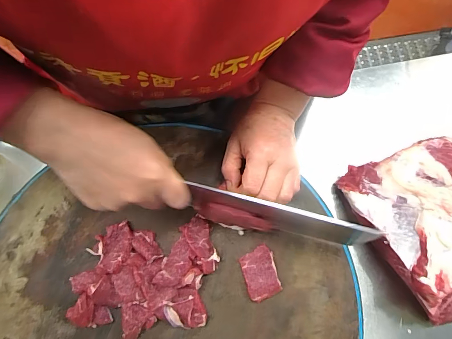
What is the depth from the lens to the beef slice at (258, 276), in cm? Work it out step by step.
Edge pixels: (255, 248), (269, 298)
Actual size across the view ≈ 5.5 cm
Size in the image = √((269 - 255)² + (298 - 248)²) = 52 px
Focal length ≈ 310 px
Depth = focal length · actual size / size in the image = 310 · 5.5 / 52 = 32.8 cm
